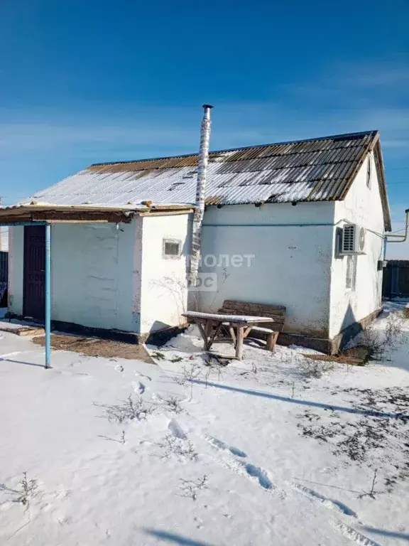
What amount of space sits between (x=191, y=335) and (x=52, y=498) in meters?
6.09

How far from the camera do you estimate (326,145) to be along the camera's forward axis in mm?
11148

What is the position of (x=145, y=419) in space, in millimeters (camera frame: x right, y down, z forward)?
(-699, 1728, 4609)

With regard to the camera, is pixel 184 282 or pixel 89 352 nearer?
pixel 89 352

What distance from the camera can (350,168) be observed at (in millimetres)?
9141

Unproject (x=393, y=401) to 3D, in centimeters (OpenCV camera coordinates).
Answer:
(282, 191, 582)

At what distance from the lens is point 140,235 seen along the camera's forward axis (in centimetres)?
808

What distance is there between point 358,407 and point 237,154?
9472 mm

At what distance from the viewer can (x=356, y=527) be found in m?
3.05

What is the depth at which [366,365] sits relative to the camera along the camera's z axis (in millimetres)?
7895

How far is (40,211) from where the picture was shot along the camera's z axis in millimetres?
7133

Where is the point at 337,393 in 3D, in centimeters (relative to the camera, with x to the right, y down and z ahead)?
(205, 185, 603)

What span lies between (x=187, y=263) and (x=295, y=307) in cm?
277

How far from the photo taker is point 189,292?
9.77 metres

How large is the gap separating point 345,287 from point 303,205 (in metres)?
2.48

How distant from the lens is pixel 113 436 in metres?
4.20

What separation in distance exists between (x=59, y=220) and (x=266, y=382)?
438 cm

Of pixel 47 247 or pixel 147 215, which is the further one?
pixel 147 215

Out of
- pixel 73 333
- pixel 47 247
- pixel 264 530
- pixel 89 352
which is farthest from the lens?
pixel 73 333

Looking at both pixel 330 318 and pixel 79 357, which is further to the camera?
pixel 330 318

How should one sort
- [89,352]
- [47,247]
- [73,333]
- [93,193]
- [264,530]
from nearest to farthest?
[264,530]
[47,247]
[89,352]
[73,333]
[93,193]

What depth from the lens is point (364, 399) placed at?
5.81 meters

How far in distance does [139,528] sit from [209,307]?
23.5 ft
